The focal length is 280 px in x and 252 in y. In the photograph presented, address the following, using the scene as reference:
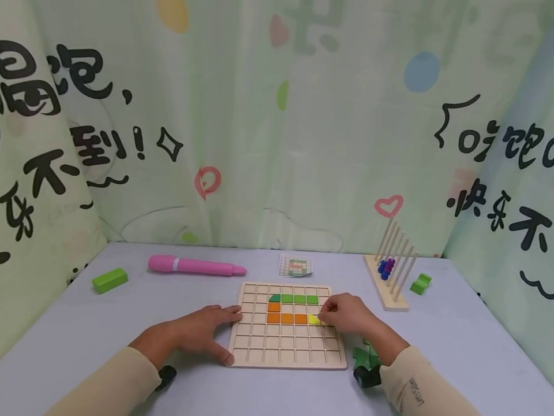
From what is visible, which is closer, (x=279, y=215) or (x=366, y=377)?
(x=366, y=377)

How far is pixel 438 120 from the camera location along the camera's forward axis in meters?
0.664

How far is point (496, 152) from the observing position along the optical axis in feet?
2.303

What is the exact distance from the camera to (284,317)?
24.04 inches

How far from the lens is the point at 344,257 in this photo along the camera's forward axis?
821mm

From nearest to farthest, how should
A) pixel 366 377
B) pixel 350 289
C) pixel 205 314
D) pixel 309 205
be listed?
1. pixel 366 377
2. pixel 205 314
3. pixel 350 289
4. pixel 309 205

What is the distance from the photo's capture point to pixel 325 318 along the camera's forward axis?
56.3 cm

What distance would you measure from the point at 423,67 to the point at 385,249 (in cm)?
49.1

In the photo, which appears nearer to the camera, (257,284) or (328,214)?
(257,284)

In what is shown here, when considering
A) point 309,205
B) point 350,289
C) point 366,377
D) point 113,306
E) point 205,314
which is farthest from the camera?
point 309,205

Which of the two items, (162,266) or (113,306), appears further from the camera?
(162,266)

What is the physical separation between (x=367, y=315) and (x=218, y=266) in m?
0.389

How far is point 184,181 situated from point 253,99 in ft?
0.914

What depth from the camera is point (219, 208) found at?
0.762 m

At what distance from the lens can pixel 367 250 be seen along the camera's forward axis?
0.834m

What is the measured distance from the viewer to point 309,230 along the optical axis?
817 mm

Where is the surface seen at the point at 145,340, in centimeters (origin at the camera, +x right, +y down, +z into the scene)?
(-19.6, 22.1, 43.9)

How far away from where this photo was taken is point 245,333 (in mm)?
576

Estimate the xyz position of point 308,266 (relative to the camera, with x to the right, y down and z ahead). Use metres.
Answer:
(0.088, 0.180, 0.770)

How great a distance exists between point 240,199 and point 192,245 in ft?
0.703

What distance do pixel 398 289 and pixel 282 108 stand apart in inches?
21.25

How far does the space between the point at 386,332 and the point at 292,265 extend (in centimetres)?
34.6

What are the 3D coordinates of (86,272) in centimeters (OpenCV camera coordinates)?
(-44.7, 16.8, 70.2)
